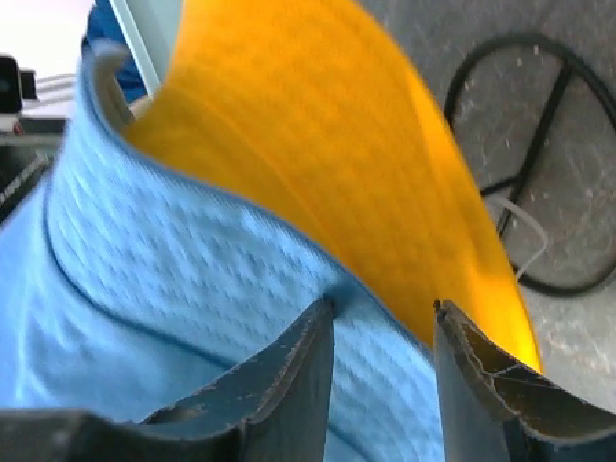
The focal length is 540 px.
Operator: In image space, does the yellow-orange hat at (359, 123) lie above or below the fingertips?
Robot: above
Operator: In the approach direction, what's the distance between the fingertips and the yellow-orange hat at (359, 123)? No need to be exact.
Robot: 2 in
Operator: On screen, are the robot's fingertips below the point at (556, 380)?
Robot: no
